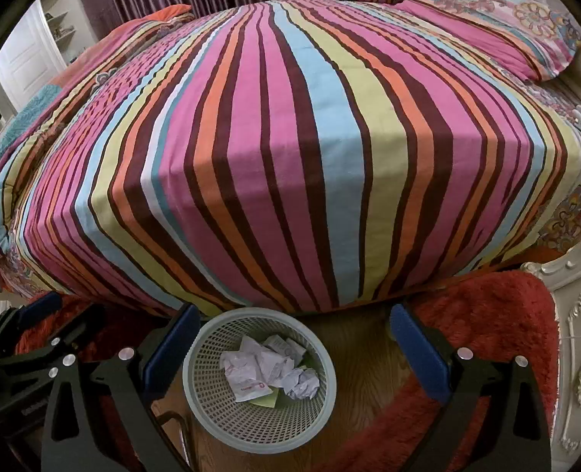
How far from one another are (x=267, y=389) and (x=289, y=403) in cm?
8.8

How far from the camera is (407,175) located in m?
0.17

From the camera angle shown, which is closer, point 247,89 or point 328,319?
point 247,89

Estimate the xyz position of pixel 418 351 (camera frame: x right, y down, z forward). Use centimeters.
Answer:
(5.1, 4.6, 7.6)

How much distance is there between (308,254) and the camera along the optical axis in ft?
0.78

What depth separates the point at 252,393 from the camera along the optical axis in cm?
37.4

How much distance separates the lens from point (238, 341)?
1.421ft

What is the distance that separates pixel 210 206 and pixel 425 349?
6.75 inches

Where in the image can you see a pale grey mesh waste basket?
[201, 403]

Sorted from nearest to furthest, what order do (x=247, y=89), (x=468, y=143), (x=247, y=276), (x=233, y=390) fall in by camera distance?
(x=468, y=143) → (x=247, y=89) → (x=247, y=276) → (x=233, y=390)

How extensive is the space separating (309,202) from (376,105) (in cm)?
9.8

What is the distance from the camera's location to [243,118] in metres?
0.17

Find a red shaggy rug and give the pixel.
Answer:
(496, 330)

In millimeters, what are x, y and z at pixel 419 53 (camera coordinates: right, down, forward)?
(172, -249, 211)

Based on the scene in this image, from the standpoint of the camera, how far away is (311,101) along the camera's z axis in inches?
6.59

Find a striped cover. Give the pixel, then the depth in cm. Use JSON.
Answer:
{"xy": [293, 146], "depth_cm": 15.6}

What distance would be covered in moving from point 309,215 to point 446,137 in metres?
0.13

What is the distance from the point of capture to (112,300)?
0.33 metres

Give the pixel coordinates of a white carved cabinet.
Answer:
(576,349)

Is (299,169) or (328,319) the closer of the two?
(299,169)

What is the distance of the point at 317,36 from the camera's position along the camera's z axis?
0.26m
